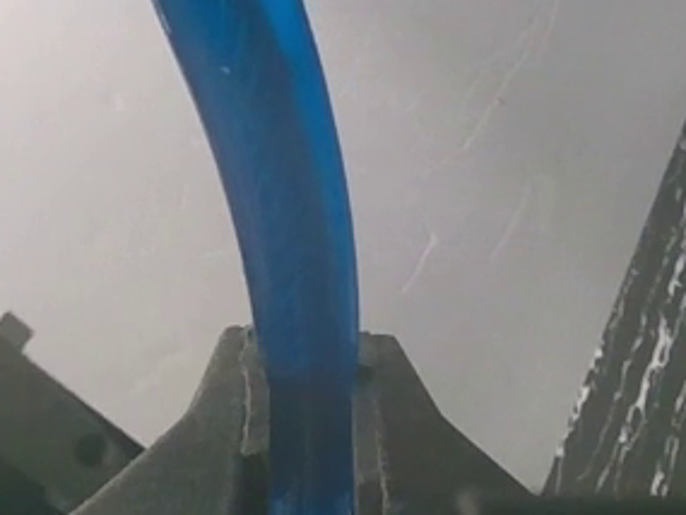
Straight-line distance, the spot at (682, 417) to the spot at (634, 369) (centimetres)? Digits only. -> 8.9
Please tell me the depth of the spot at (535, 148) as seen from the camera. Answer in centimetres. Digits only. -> 83.1
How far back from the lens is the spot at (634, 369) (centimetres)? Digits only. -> 74.3
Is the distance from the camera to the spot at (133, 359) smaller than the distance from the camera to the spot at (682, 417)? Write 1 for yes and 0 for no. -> 0
